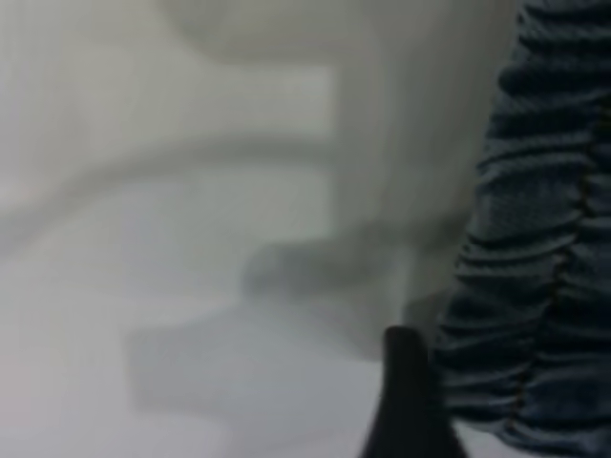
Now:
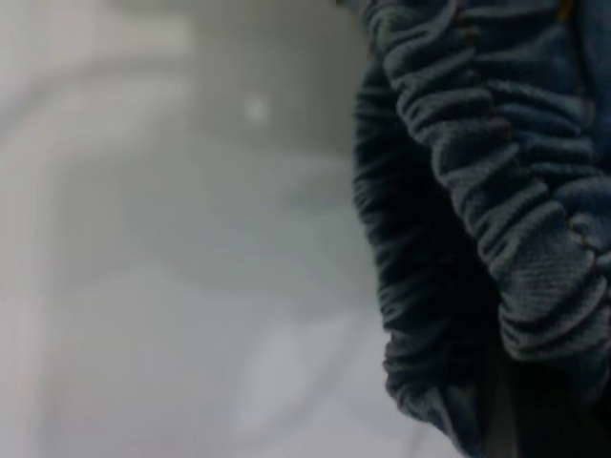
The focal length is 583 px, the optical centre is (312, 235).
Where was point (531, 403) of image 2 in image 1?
on the gripper
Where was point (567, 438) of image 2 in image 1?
on the gripper
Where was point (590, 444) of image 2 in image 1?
on the gripper
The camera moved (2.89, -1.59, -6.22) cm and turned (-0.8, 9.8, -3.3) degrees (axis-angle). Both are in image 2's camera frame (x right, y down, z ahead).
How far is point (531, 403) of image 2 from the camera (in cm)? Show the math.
Match in image 1: it moves with the camera, so can't triangulate
Depth by eye ≈ 9.4 cm
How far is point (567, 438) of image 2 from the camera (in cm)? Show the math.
Match in image 1: it moves with the camera, so can't triangulate
Depth by eye ≈ 8.4 cm
